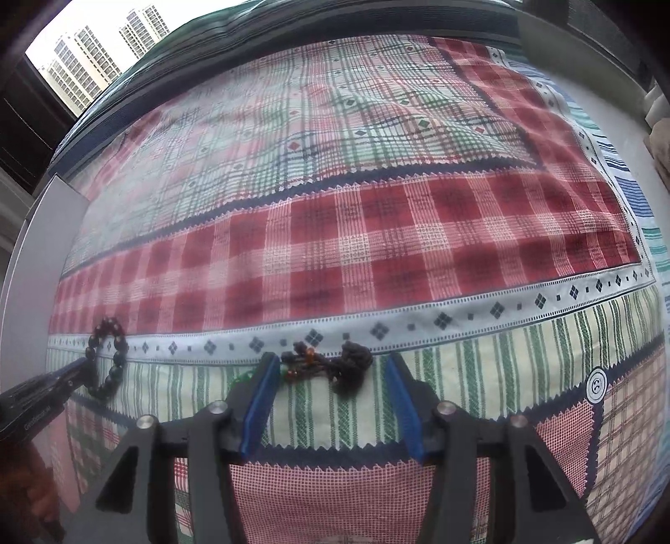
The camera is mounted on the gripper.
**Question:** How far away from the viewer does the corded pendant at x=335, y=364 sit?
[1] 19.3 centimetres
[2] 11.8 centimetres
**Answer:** 2

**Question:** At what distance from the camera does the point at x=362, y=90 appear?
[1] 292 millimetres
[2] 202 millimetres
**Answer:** 2

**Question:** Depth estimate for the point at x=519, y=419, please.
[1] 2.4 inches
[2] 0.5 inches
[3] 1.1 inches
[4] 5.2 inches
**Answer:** 1

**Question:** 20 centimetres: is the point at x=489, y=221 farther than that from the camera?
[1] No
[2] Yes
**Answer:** 1

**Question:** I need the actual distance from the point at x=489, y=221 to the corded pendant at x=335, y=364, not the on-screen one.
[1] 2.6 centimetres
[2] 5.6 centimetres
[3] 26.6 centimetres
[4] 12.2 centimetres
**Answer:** 4

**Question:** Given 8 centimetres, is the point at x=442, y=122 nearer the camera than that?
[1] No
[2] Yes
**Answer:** 1

